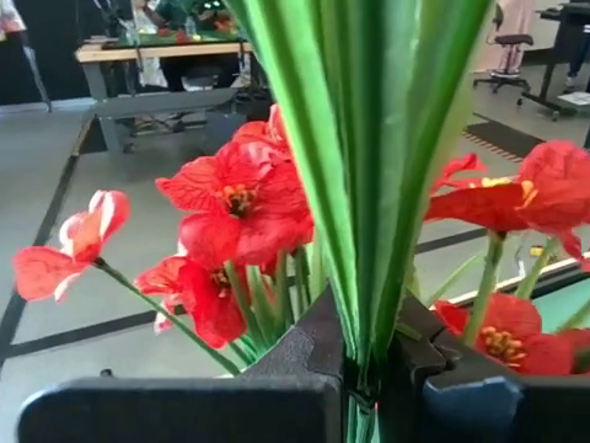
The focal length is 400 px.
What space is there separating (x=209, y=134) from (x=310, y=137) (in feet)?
7.523

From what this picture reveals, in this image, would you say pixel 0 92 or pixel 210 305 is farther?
pixel 0 92

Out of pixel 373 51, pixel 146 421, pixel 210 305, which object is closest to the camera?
pixel 146 421

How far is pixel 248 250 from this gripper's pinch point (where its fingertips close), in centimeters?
3.2

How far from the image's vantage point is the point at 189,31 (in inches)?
100.67

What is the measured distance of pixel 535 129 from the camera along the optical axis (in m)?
3.326

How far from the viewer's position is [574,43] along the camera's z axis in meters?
3.744

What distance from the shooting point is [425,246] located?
2045 millimetres

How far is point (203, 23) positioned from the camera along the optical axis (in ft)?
8.786

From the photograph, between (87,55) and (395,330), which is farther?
(87,55)

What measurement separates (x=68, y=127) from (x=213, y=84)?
73.83 inches

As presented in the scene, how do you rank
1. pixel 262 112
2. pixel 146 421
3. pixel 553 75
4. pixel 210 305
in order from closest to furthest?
pixel 146 421
pixel 210 305
pixel 262 112
pixel 553 75

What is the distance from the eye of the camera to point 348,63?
61 millimetres

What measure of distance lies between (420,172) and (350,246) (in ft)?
0.058

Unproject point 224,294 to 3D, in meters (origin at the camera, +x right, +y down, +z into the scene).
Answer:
(-0.025, 0.026, 0.145)

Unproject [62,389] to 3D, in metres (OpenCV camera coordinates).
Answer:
(-0.020, 0.015, 0.035)

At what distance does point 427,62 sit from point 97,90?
2.817 metres

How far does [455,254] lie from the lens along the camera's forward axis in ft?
6.458

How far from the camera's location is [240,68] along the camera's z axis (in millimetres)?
2711

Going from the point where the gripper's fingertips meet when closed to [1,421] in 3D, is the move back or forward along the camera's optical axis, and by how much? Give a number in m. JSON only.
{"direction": "forward", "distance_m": 1.203}

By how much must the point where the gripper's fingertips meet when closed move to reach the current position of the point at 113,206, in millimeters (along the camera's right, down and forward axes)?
(-70, -25, 12)

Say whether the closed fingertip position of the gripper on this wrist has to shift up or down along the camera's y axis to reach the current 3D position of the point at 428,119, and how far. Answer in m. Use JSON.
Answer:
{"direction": "up", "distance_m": 0.037}

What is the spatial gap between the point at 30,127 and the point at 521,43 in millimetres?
5375

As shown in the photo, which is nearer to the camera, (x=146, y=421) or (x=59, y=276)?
(x=146, y=421)

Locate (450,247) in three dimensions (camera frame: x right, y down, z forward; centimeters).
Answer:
(81.0, 13.8, 202.2)

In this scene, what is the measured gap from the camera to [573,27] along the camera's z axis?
364.4 cm

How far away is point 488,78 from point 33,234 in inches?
192.84
